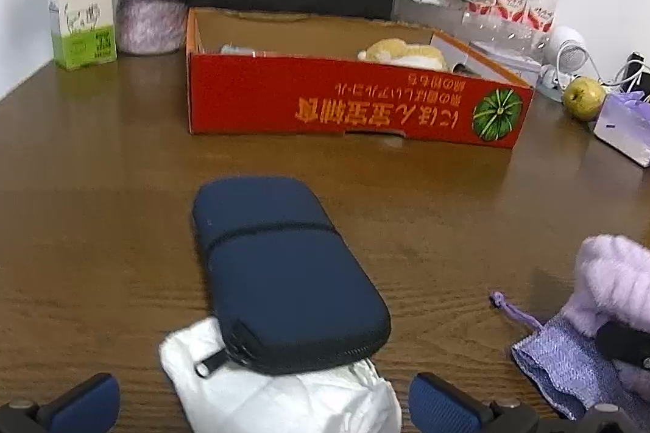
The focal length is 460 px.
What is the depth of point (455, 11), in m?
0.510
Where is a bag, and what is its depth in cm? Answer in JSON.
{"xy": [295, 305], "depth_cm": 18.0}
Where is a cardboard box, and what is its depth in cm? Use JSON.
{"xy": [302, 77], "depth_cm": 33.7}
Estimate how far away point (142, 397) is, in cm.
17.9
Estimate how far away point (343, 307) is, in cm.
18.3
